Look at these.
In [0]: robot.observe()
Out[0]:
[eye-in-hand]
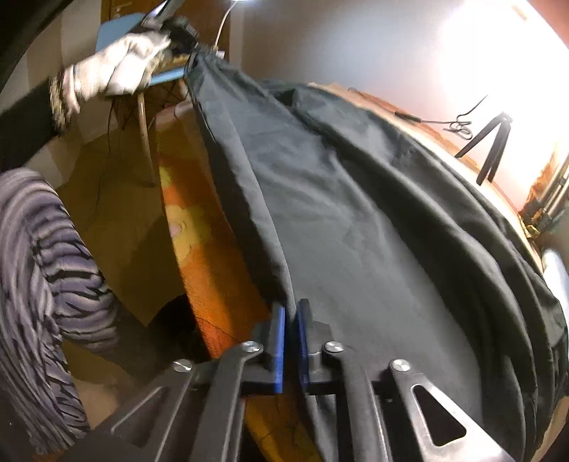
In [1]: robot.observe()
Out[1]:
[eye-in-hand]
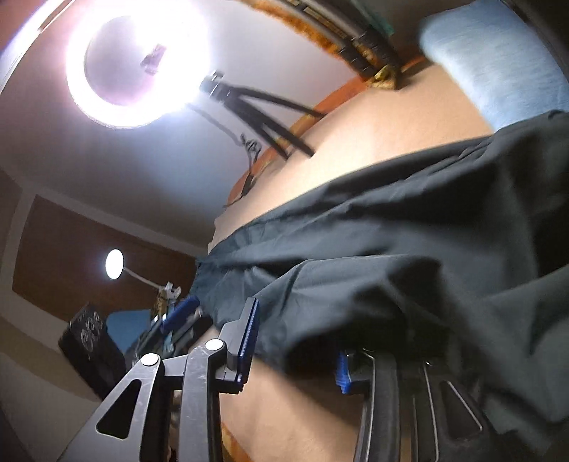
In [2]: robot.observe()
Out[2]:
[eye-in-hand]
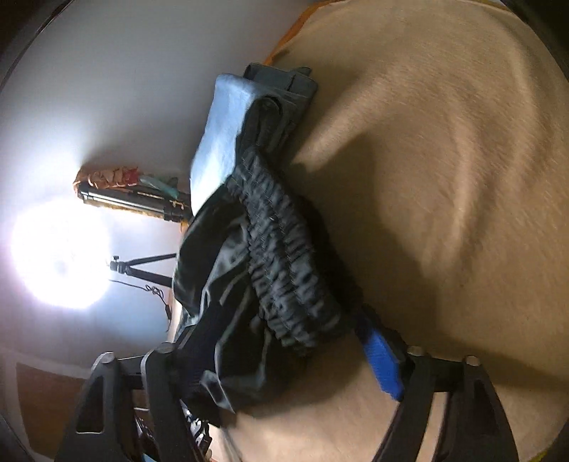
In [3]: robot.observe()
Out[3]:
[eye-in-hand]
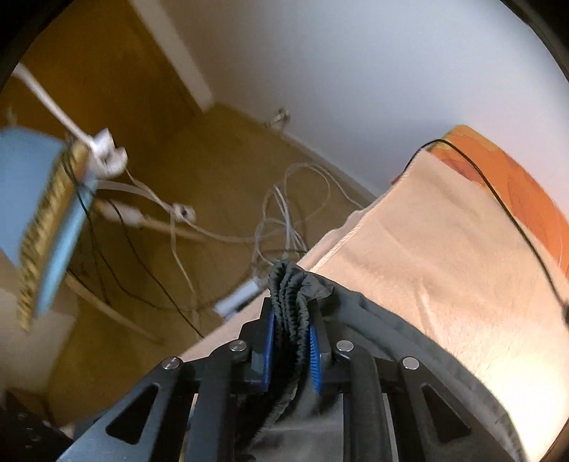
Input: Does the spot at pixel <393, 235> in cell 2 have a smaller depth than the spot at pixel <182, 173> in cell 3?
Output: yes
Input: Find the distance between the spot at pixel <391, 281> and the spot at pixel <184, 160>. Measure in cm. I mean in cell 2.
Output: 47.8 cm
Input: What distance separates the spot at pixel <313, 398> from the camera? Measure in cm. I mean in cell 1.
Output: 14.3 cm
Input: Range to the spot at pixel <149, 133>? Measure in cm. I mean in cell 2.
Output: 35.0 cm
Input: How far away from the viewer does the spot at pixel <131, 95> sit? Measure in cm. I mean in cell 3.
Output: 65.5 cm
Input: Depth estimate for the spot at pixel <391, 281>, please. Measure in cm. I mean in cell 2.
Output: 9.2 cm
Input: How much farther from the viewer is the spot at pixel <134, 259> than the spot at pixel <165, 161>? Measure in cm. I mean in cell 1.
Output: 82.2 cm
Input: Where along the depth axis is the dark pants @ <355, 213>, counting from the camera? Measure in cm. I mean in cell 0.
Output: 19.3 cm
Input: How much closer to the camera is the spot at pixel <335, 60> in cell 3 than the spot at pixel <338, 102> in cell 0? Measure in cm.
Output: 11.1 cm
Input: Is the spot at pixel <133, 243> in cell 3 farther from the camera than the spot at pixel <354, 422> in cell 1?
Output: yes
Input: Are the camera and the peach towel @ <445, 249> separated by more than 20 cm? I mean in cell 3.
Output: no
